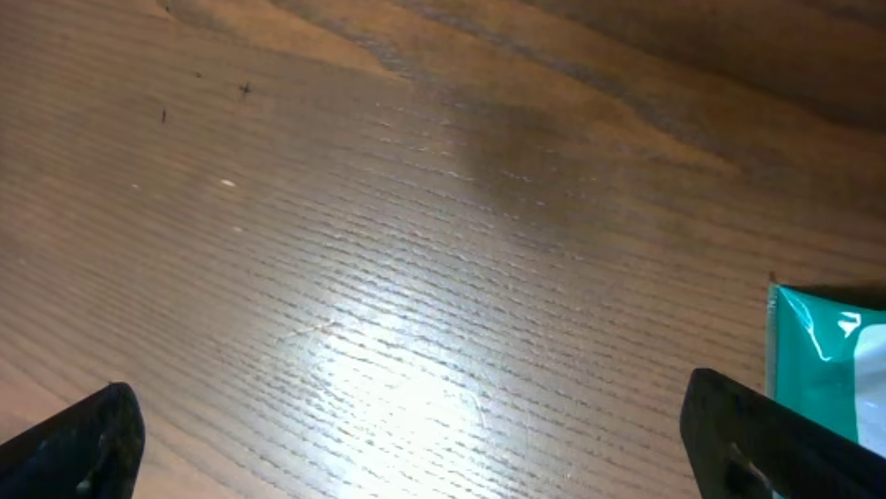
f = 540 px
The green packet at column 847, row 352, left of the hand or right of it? Right.
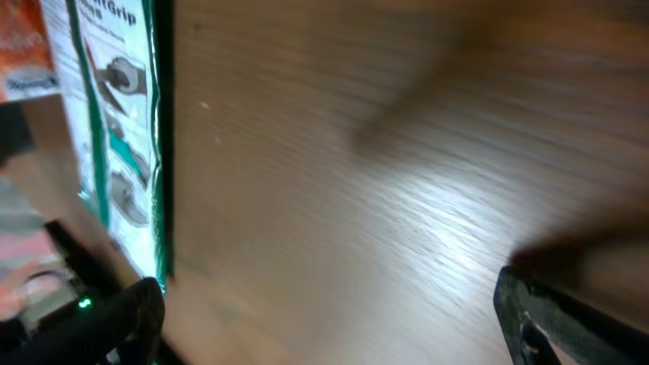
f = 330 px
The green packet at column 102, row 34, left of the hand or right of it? Left.
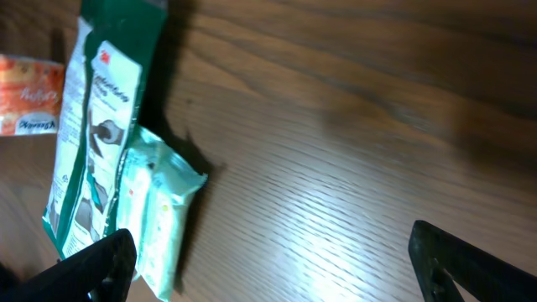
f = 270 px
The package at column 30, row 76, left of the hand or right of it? Left.
